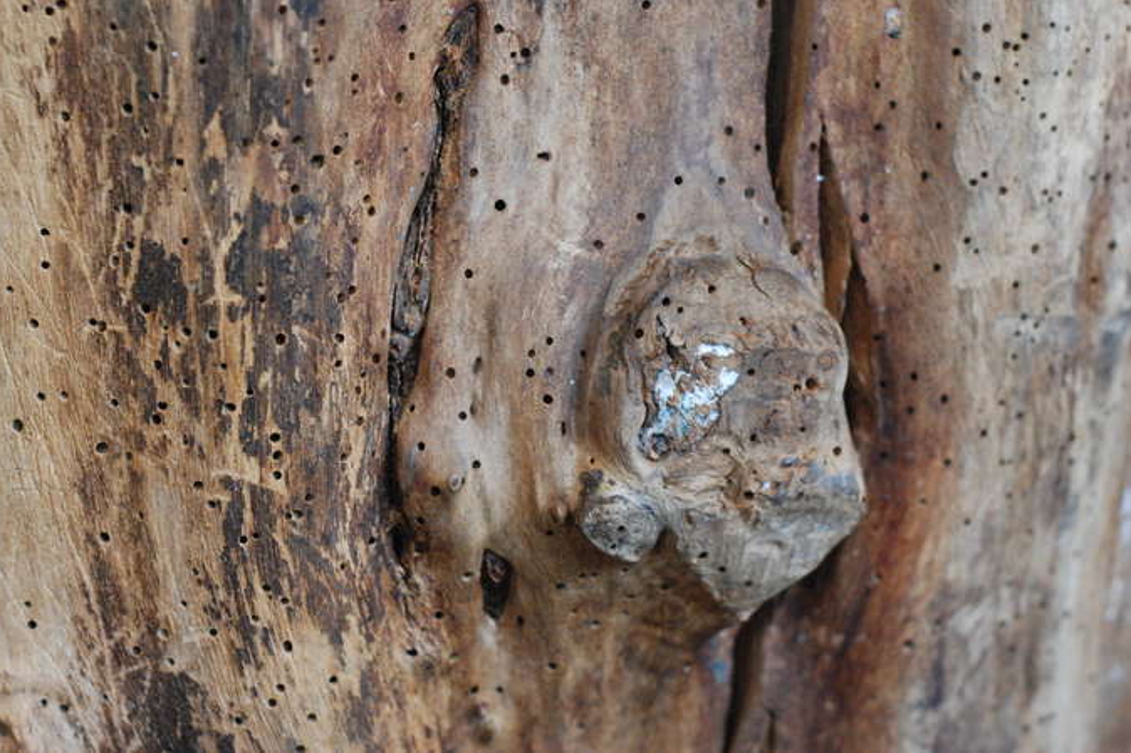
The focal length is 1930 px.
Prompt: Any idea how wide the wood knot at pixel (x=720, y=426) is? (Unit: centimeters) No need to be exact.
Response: 5 centimeters.

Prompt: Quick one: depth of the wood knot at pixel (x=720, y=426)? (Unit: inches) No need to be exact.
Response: 16 inches.

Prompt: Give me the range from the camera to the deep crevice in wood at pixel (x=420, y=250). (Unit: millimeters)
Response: 412 millimeters.

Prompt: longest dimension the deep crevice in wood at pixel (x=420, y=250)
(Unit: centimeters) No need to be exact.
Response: 12 centimeters.

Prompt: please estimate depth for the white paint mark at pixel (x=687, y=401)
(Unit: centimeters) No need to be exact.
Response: 40 centimeters.

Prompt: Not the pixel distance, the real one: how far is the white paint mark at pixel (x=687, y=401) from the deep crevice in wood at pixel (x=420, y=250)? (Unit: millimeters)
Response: 65 millimeters.

